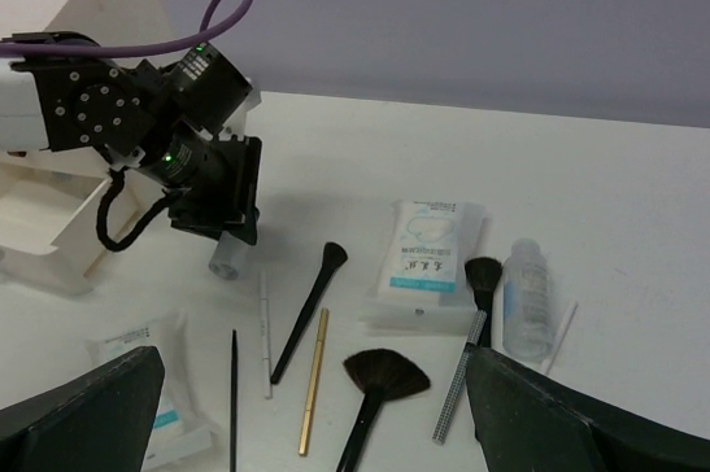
The forward offset of the black brush near (383, 374) from the gripper's fingertips along the gripper's pointing direction is 16.3 cm.
Centering the tool tip on the black brush near (383, 374) calls for a sideways translation of 6.5 cm right.
To center on the white packet near (421, 296), the arm must translate right.
Projected onto the approach axis, the distance from the fingertips to the white packet near (421, 296) comes to 22.8 cm.
